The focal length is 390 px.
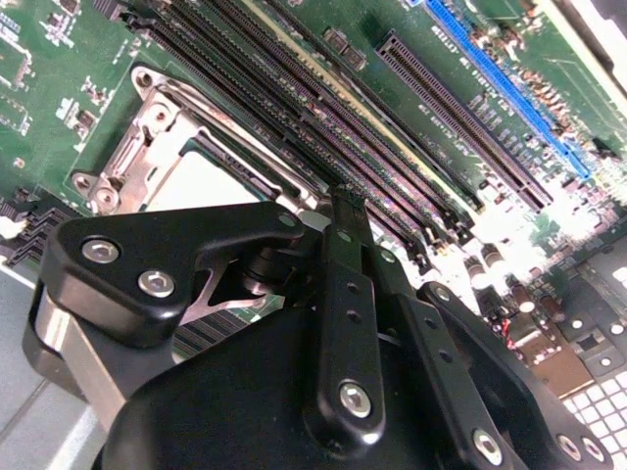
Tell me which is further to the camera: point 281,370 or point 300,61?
point 300,61

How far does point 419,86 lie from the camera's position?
0.434 feet

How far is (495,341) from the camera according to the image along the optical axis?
0.337 feet

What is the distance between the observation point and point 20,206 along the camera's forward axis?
15.8 centimetres

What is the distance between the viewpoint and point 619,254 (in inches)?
6.37

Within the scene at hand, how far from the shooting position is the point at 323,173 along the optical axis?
15.6 centimetres

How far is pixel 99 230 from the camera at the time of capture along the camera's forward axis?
75 mm

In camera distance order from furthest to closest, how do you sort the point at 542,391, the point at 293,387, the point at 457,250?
1. the point at 457,250
2. the point at 542,391
3. the point at 293,387

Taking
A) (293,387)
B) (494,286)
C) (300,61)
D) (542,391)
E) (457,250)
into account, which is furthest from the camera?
(494,286)

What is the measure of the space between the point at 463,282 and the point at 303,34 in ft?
0.42

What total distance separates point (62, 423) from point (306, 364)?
14.7cm

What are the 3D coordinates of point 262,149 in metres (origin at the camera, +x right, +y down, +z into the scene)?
(-0.020, -0.033, 0.152)

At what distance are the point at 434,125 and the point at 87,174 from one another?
0.14 m

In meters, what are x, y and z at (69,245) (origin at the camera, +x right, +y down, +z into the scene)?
(-0.043, 0.002, 0.068)

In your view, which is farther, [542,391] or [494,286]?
[494,286]

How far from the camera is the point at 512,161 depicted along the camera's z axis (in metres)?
0.14

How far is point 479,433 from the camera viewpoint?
0.218 ft

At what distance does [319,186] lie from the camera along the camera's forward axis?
6.30 inches

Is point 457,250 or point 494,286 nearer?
point 457,250

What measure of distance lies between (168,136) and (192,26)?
0.04 metres

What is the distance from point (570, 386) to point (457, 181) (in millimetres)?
101

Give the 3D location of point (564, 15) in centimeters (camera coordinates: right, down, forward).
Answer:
(4.5, -3.9, 6.8)

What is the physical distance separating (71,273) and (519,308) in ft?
0.58
